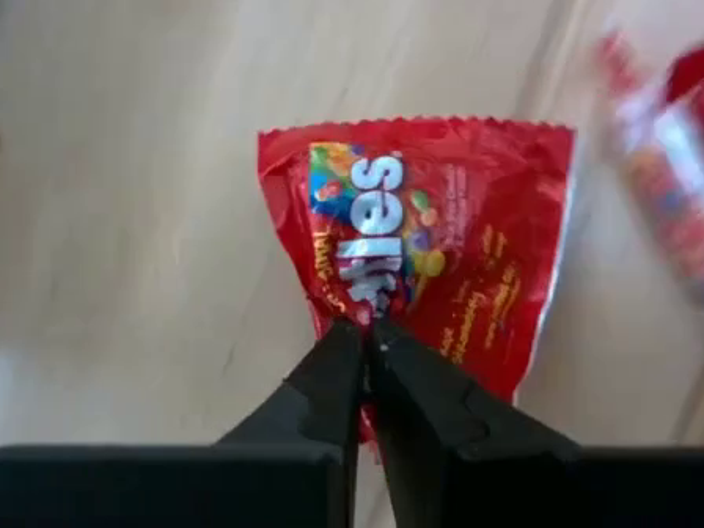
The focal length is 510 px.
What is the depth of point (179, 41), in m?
0.14
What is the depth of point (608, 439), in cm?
11.6
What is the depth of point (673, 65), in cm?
10.4
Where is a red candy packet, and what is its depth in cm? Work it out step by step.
Pixel: (417, 203)
Endpoints: (280, 238), (555, 265)
Apparent size = sqrt((555 - 280)**2 + (265 - 238)**2) = 276 px
Actual size ~ 5.8 cm
Distance = focal length * actual size / apparent size = 510 * 5.8 / 276 = 10.7 cm
